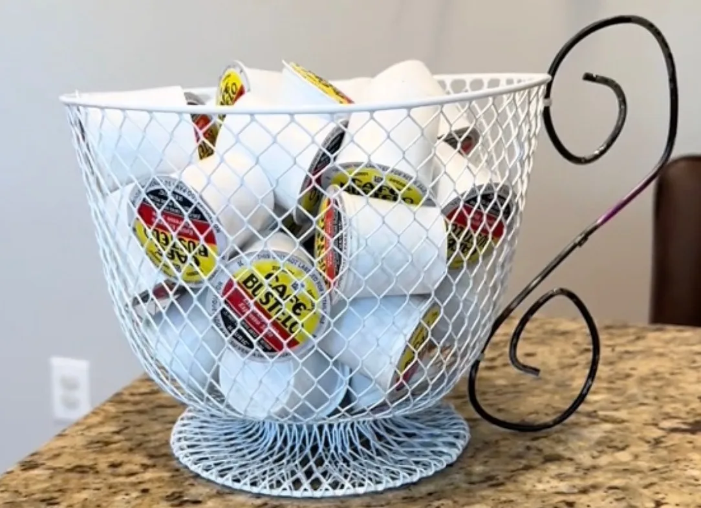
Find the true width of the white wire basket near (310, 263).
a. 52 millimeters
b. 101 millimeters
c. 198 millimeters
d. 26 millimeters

c

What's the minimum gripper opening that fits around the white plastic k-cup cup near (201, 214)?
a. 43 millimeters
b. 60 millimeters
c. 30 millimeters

a

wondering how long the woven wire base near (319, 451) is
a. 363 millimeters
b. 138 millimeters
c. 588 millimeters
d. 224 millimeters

b

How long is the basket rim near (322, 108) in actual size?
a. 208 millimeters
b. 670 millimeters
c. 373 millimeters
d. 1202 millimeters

a

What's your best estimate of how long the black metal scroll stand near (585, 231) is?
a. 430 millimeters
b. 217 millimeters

b

